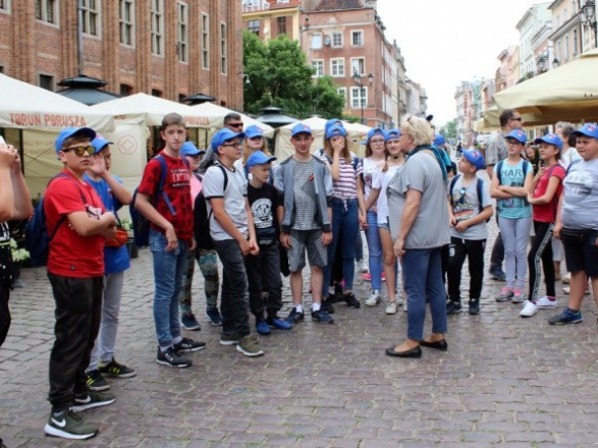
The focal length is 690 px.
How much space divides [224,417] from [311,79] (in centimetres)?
5193

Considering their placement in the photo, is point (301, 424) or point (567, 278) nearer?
point (301, 424)

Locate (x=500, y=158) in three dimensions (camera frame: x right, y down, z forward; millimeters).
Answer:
(2674, -871, 9100)

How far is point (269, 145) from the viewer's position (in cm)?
2828

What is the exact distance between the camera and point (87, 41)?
25855mm

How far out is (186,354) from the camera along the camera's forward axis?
609 centimetres

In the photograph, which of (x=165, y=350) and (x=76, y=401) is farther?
(x=165, y=350)

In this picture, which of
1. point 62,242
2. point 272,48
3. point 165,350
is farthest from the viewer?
point 272,48

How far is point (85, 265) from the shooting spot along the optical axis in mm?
4328

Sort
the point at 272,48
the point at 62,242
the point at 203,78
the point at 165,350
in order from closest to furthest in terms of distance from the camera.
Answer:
the point at 62,242 → the point at 165,350 → the point at 203,78 → the point at 272,48

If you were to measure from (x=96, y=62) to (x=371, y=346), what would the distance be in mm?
23166

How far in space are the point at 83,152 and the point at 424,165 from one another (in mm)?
2687

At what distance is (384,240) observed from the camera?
752 cm

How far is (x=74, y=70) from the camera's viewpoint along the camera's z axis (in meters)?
25.0

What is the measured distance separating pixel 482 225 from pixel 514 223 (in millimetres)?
551

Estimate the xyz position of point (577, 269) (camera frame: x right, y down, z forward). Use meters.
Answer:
(2.67, 0.43, 6.56)

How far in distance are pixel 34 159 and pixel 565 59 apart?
59.1m

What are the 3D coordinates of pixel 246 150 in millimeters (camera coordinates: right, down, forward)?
(-565, -789, 7413)

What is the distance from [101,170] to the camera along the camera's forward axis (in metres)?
5.08

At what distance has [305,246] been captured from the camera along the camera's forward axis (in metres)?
7.18

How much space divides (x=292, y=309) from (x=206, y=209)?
5.30ft

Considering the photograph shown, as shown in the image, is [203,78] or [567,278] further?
[203,78]

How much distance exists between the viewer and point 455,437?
13.4 feet
